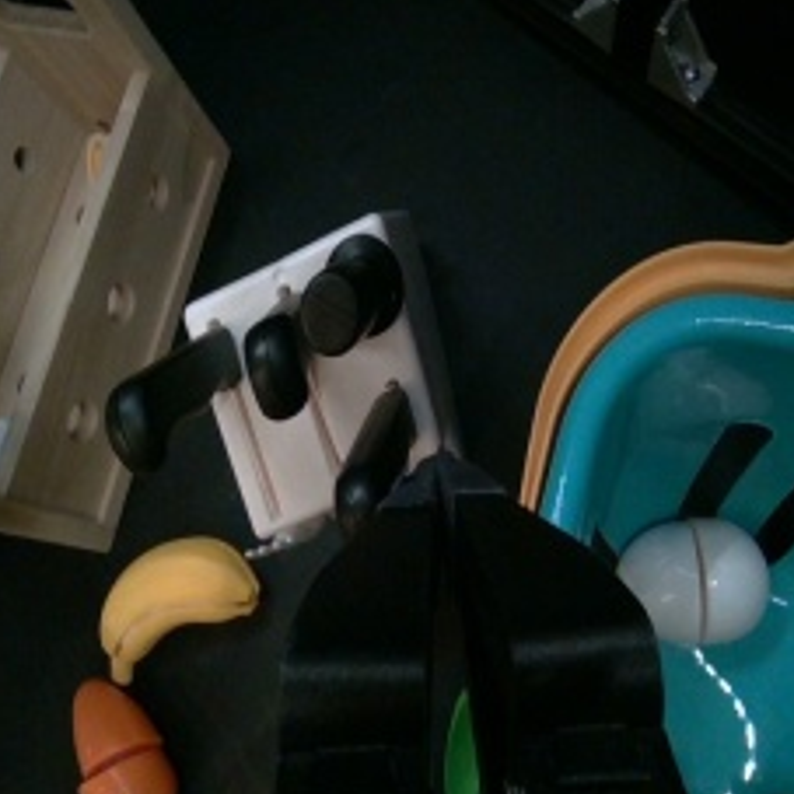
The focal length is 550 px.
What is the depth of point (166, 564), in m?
0.283
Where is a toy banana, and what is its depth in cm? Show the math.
Pixel: (180, 603)
Edge pixels: (98, 639), (244, 556)
Size in the image = √((244 - 98)² + (639 - 556)²) = 168 px
Real size ≈ 8.6 cm
Distance = focal length × real size / size in the image = 550 × 8.6 / 168 = 28.2 cm
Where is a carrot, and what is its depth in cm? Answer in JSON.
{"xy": [110, 767], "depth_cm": 26.3}
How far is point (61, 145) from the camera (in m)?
0.367
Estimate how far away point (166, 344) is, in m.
0.342
